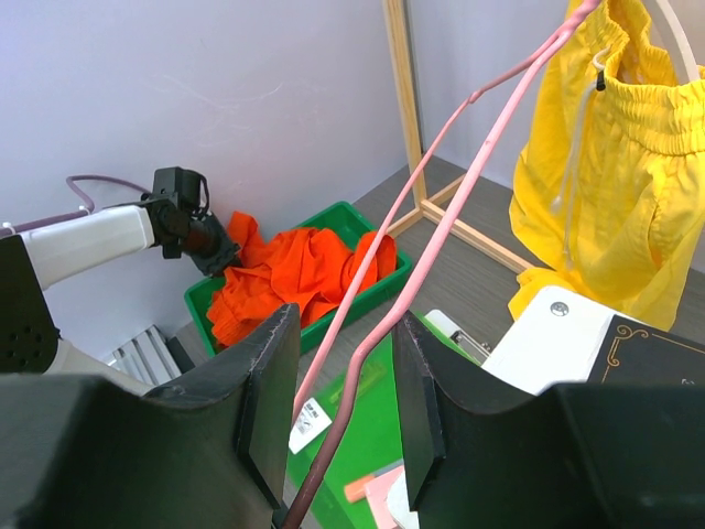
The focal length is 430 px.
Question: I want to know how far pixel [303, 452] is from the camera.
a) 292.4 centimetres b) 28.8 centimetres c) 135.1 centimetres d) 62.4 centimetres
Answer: d

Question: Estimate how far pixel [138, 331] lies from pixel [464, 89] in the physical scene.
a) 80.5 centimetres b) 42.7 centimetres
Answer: a

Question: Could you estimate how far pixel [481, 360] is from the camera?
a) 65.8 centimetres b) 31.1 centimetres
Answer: a

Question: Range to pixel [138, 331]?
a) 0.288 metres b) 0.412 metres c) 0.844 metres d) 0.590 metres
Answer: c

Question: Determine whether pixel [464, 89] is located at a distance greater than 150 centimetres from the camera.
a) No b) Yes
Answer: a

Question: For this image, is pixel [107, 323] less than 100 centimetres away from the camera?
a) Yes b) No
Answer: a

